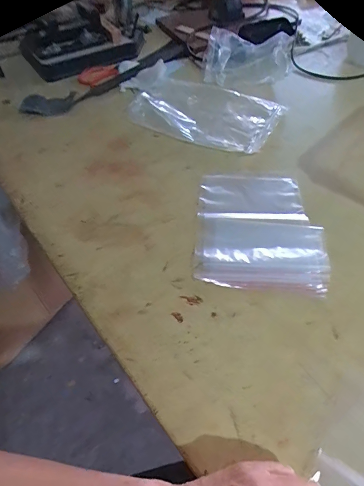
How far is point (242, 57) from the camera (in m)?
0.670
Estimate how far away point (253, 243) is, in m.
0.450
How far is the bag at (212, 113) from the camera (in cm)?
63.2
